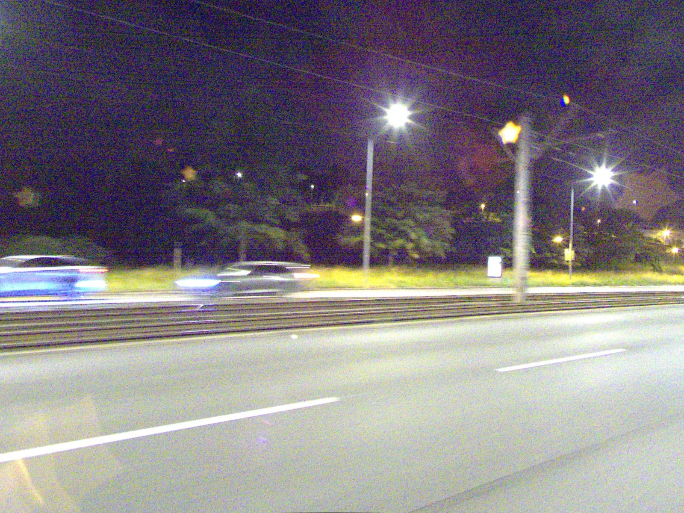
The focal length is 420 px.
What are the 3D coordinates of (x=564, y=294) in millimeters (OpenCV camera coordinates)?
(10627, 1753, 20383)

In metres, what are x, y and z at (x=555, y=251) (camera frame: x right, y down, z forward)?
(28.56, -0.62, 56.86)

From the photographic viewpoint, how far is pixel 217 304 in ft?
42.4

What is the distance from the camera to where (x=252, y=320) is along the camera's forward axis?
9.83m

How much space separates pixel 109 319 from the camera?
351 inches

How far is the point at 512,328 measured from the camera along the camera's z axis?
8844 millimetres

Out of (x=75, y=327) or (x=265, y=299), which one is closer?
(x=75, y=327)

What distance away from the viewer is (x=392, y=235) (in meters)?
40.3

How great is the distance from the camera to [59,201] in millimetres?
39179

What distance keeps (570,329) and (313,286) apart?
1051cm

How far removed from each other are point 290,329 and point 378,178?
32.4m

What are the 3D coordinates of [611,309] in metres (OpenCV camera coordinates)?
(8.09, 1.53, 12.82)

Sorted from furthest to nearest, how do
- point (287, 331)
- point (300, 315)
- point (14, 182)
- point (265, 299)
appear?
point (14, 182) > point (265, 299) > point (300, 315) > point (287, 331)

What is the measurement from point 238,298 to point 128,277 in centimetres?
1320

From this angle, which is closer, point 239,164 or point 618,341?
point 618,341

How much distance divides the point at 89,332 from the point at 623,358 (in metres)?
9.25

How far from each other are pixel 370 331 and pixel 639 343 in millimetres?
4938

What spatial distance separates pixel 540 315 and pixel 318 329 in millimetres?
6128

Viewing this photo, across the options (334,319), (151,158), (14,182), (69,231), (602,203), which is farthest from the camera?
(602,203)

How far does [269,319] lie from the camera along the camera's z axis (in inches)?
396

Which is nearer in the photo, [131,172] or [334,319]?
[334,319]

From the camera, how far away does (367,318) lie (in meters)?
9.80

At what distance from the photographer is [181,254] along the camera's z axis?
1711 inches
